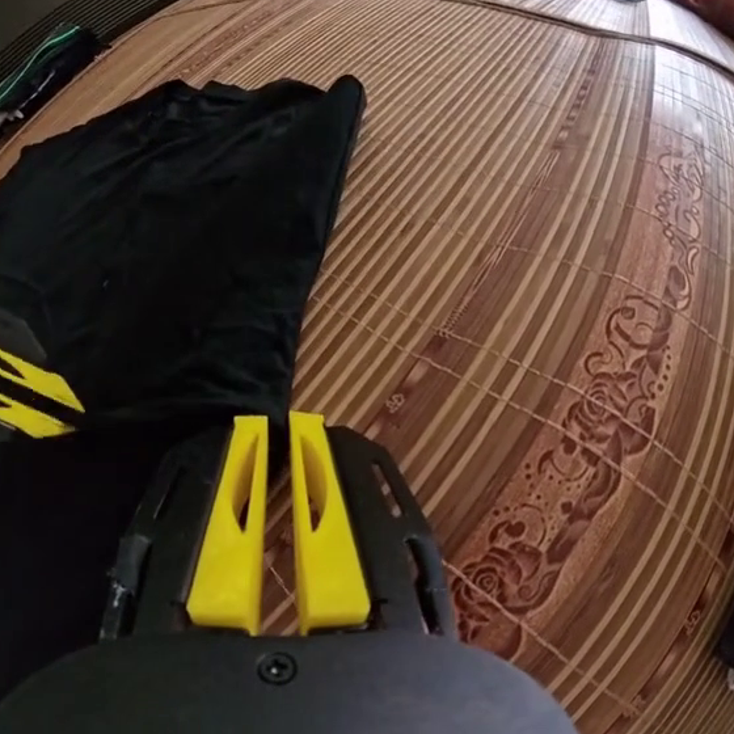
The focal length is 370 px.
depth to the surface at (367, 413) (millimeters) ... 247
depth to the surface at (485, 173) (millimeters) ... 315
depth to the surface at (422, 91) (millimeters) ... 383
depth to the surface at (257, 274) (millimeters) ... 305
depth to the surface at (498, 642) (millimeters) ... 165
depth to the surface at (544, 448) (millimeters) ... 207
